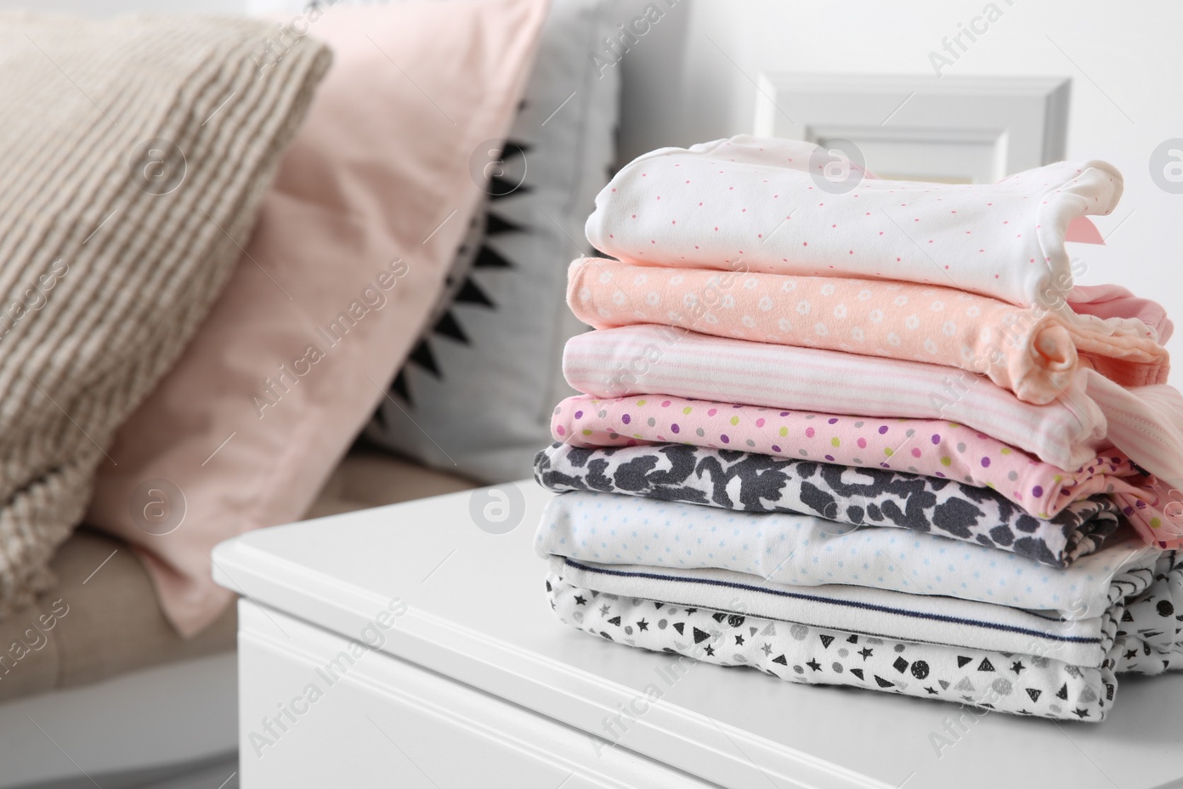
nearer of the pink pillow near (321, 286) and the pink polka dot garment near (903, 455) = pink polka dot garment
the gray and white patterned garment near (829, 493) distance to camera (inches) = 24.6
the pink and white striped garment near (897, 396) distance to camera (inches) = 24.0
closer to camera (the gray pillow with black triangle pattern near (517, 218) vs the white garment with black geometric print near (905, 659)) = white garment with black geometric print
